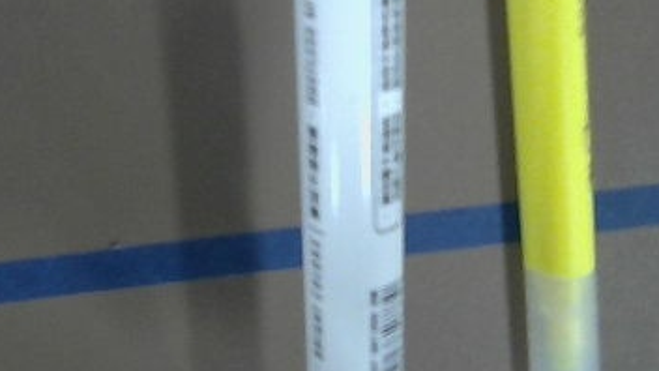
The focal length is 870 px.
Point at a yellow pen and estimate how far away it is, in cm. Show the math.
Position in the image: (553, 90)
Opposite edges: (514, 116), (589, 112)
Size in the image = √((589 − 514)² + (116 − 112)²) = 75 px
Actual size ≈ 1.5 cm
Distance from the camera = focal length × actual size / size in the image = 870 × 1.5 / 75 = 17.4 cm
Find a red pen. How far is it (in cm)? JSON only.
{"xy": [345, 107], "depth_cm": 11.2}
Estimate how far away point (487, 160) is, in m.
0.20
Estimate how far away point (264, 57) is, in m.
0.19
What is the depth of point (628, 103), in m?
0.19
